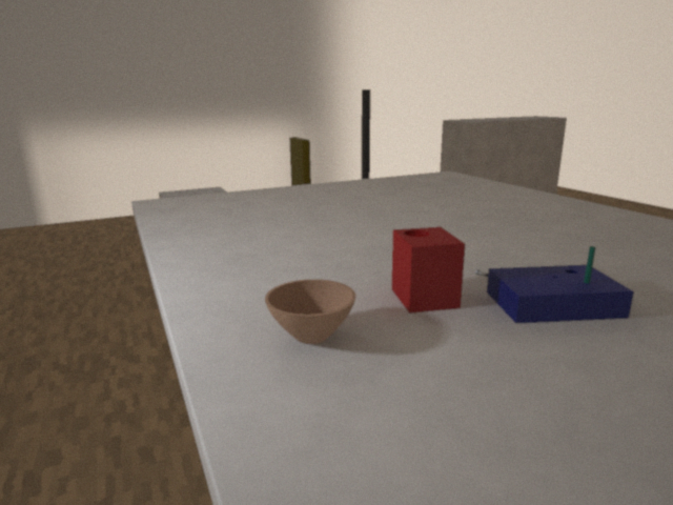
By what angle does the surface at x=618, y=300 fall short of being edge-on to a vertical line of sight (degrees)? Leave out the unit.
0
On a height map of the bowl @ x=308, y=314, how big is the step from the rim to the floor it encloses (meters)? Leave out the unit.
0.04
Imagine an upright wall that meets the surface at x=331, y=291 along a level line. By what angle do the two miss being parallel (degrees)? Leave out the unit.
25
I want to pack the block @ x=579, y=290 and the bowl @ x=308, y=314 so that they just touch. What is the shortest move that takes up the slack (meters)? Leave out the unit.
0.17
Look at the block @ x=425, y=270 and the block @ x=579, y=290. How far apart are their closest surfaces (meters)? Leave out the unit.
0.05
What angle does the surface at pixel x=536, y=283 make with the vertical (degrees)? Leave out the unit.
90
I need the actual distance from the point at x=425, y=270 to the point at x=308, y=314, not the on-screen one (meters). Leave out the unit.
0.13
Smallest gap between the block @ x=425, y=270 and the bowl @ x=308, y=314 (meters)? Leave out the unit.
0.07
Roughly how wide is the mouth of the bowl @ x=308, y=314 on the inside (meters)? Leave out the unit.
0.08
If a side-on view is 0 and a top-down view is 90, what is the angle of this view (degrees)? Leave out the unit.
18
